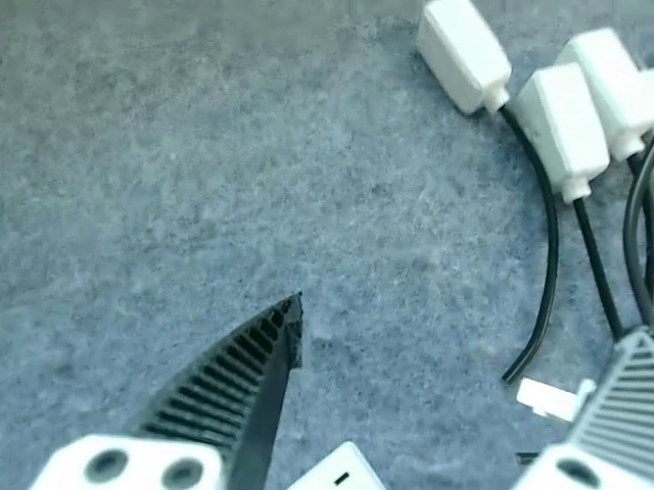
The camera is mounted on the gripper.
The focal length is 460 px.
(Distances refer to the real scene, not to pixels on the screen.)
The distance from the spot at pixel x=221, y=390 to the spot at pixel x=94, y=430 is 6 inches.
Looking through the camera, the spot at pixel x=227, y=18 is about 10 inches away.
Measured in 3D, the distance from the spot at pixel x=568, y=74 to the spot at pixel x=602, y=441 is 8 inches.
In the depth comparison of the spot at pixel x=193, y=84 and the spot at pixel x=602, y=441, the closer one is the spot at pixel x=602, y=441.
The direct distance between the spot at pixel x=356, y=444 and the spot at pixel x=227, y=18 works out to 9 inches.
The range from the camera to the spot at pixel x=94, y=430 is 9 inches.
